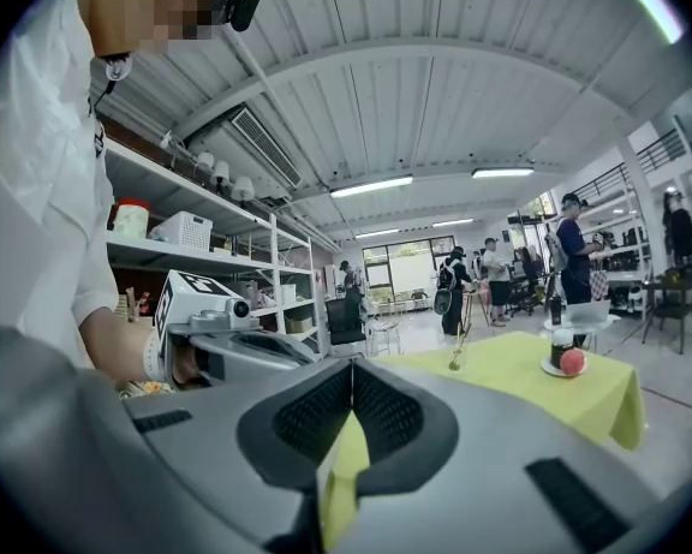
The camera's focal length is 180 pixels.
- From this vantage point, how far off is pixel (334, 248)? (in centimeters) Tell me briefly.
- Relative to the camera, pixel (334, 248) sits at a depth of 464.7 cm.
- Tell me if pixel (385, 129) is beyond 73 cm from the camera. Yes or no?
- Yes
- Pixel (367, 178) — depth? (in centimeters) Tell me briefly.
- The z-distance from the camera to pixel (367, 178) is 248.3 cm.
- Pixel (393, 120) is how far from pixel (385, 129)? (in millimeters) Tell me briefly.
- The estimated distance from pixel (393, 120) to pixel (385, 129) is 143 mm.
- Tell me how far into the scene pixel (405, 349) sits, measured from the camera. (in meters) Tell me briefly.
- The distance from the camera to pixel (405, 349) is 2.666 m.
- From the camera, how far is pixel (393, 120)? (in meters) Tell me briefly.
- The distance between the lens and pixel (393, 120) is 1.525 m.
